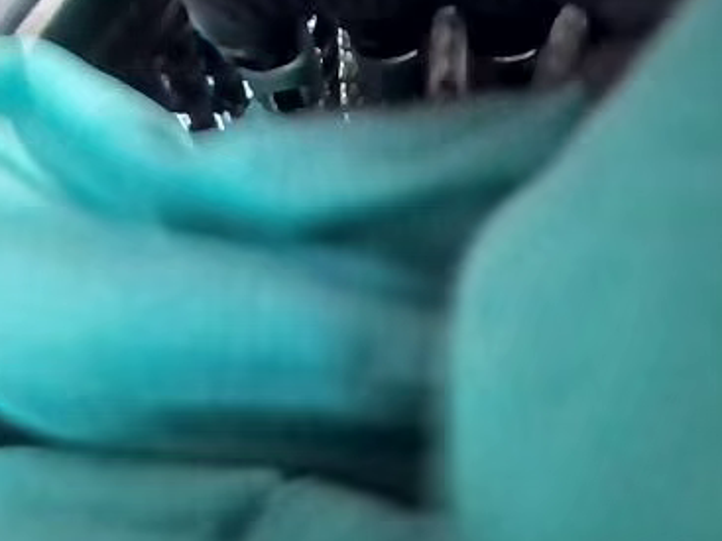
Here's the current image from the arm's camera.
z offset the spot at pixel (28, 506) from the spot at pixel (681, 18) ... 1 inch
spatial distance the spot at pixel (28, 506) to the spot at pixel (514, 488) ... 3 inches
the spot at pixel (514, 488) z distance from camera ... 3 inches
